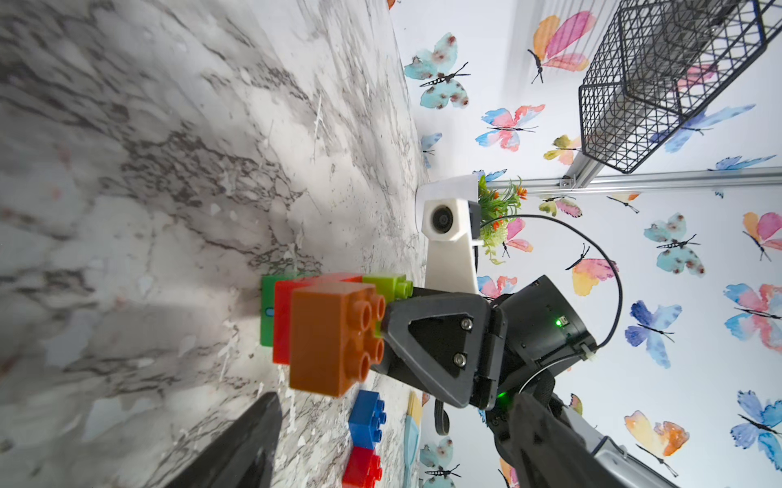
If the orange brick located at column 335, row 310 were picked up and set down right beside the lime green brick located at column 392, row 285, would it have moved mostly toward the camera or away from the camera? -> away from the camera
Adding atmospheric haze in post, where far objects fade toward gray, which of the lime green brick located at column 392, row 285 or the orange brick located at column 335, row 310 would fade more toward gray? -> the lime green brick
